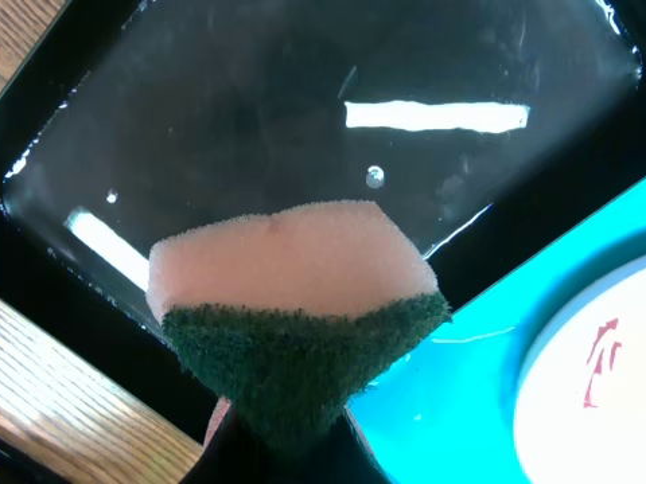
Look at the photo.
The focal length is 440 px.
is the sponge thinner than 0.09 metres across
Answer yes or no.
Answer:
yes
